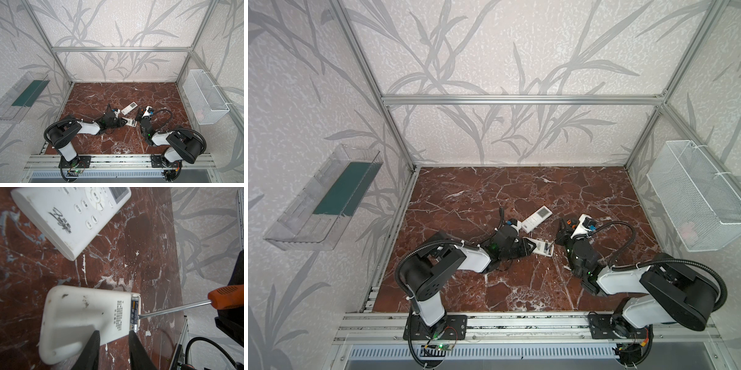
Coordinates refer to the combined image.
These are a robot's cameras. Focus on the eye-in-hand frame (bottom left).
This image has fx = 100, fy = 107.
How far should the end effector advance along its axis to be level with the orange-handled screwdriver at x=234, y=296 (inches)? approximately 1.0in
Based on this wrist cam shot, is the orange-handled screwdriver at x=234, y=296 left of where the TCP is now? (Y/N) N
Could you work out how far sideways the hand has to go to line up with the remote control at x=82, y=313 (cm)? left 2.6cm
